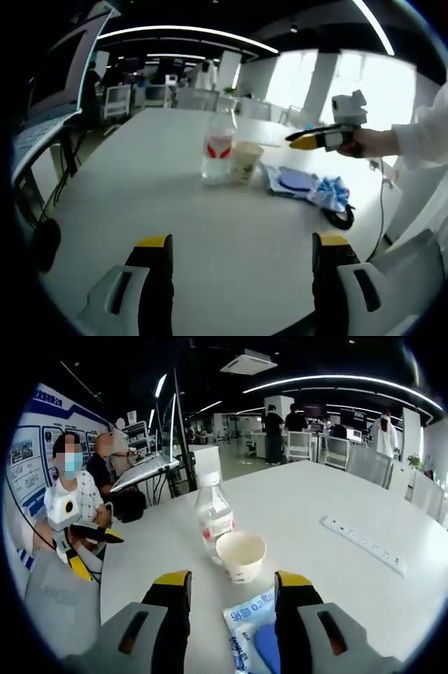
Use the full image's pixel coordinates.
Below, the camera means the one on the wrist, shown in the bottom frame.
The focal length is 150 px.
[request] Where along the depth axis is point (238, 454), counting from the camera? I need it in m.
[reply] Maybe 4.56 metres.
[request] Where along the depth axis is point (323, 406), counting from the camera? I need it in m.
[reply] Maybe 2.16 metres.
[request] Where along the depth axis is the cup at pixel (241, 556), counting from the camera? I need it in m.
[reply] Maybe 0.20 metres.
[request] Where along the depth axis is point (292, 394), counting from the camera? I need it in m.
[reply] Maybe 3.72 metres.
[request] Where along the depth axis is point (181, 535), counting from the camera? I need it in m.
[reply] Maybe 0.36 metres.
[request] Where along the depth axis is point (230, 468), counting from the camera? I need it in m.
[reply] Maybe 3.34 metres.
